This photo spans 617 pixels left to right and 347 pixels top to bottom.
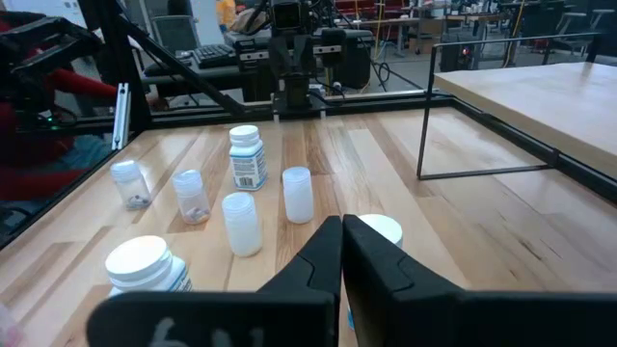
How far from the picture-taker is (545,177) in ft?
1.406

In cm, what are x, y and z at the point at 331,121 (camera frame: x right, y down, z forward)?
(4.1, -11.9, 69.0)

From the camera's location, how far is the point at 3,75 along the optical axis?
2.280ft

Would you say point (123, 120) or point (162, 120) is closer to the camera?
point (123, 120)

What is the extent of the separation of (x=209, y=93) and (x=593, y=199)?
71.3cm

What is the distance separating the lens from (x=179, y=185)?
35.6cm

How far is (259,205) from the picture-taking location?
41.1 cm

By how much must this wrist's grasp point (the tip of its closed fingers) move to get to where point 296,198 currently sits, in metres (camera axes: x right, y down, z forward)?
(-0.028, 0.007, 0.244)

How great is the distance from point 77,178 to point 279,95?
0.478m

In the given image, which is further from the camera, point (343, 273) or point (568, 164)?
point (568, 164)

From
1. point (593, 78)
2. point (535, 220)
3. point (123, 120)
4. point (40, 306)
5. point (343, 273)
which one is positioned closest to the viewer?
point (343, 273)

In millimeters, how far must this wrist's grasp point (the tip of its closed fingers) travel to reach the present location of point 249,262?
233

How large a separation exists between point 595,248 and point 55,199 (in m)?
0.670

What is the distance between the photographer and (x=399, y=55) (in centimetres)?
352.4

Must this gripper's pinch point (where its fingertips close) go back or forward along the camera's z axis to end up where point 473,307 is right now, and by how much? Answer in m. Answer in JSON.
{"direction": "back", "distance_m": 0.074}

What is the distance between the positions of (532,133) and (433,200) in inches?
7.25

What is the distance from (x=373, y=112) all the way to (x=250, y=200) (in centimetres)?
51.1

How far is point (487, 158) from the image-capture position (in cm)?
48.8

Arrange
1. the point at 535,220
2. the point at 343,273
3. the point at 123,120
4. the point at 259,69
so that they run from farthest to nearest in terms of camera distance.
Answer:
1. the point at 123,120
2. the point at 259,69
3. the point at 535,220
4. the point at 343,273

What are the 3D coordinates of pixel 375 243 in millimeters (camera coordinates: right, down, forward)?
(16, 18, 81)

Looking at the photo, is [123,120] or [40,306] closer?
[40,306]

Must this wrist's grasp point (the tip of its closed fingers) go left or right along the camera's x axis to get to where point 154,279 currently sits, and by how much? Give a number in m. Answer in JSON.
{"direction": "left", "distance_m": 0.115}

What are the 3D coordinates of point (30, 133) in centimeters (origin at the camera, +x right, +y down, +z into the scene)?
(-66.4, -10.0, 72.9)

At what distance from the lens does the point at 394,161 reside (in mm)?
498

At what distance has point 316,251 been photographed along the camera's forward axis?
7.6 cm

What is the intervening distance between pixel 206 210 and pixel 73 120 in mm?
625

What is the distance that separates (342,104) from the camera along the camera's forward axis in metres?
0.743
